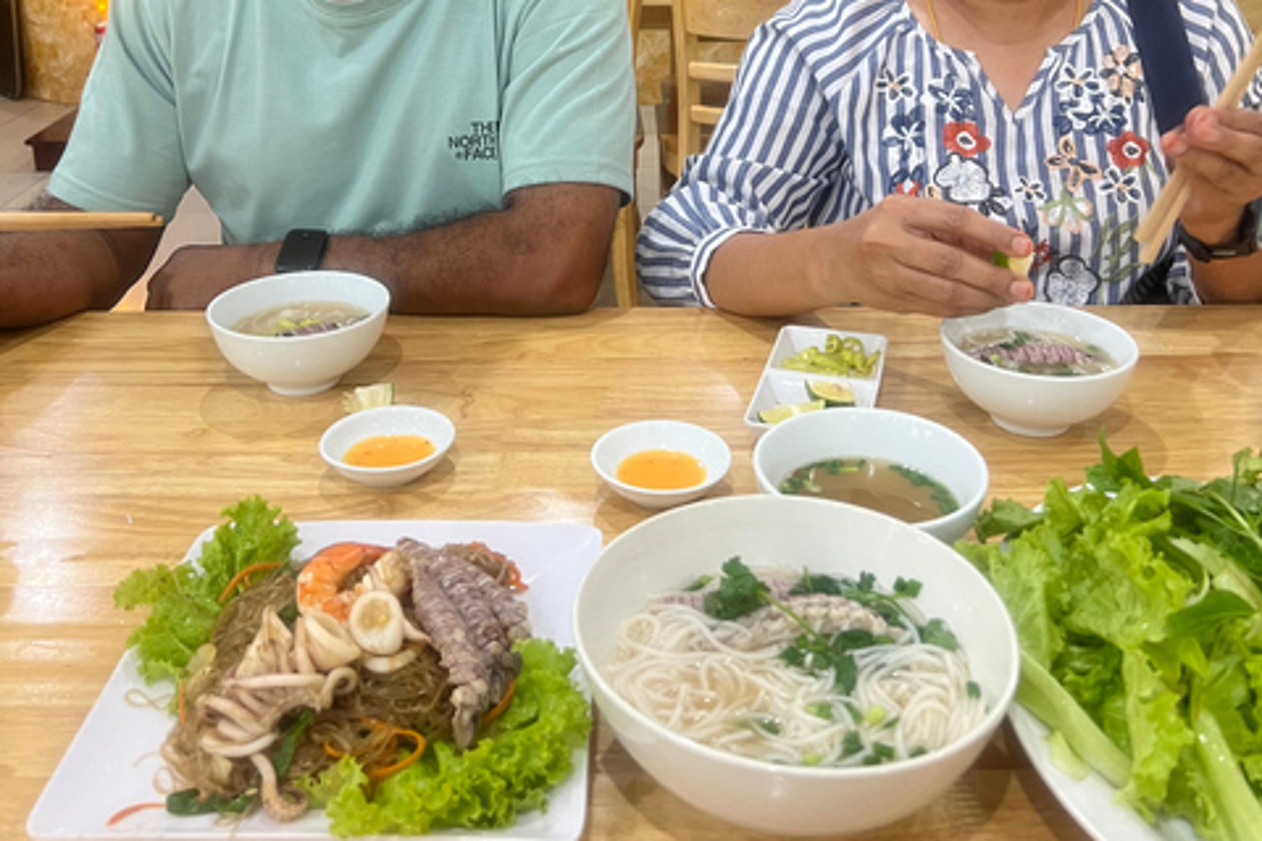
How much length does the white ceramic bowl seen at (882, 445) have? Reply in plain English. Based on the photo, the length of the white ceramic bowl seen at (882, 445) is estimated at 12.2 cm.
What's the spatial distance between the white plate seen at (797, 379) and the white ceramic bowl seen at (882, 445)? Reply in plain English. The vector from the white plate seen at (797, 379) to the white ceramic bowl seen at (882, 445) has a length of 10.5 cm.
